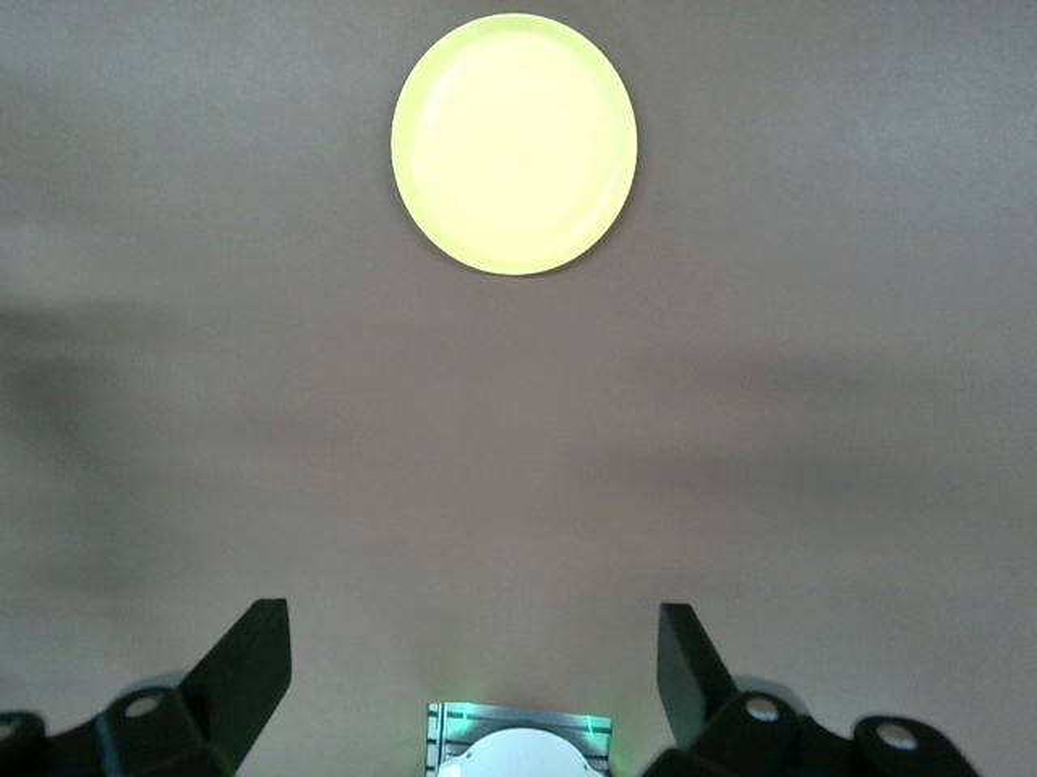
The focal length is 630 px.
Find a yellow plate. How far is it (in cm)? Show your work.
Location: (512, 122)
Opposite edges: (392, 144), (635, 144)
Apparent span = 635 − 392 = 243 px
True span ≈ 18.5 cm
Depth = focal length × true span / apparent span = 630 × 18.5 / 243 = 48.0 cm
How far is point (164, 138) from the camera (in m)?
0.496
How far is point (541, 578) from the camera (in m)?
0.597
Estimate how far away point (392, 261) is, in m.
0.517
